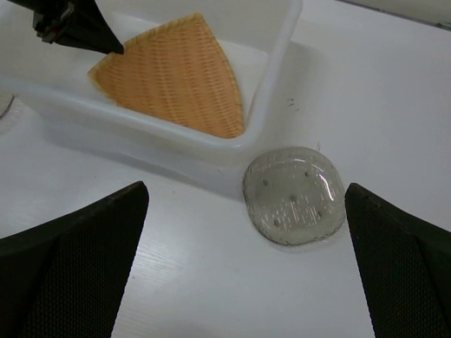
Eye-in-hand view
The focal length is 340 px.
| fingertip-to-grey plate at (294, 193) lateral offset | Right: 2.2 in |
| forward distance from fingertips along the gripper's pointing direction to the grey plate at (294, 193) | 7.3 in |
